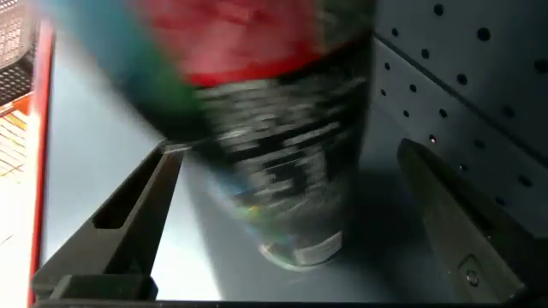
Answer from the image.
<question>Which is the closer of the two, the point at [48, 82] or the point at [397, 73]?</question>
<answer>the point at [397, 73]</answer>
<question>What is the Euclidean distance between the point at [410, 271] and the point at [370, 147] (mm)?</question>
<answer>84 mm</answer>
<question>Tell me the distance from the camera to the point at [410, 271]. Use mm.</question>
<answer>160 mm</answer>
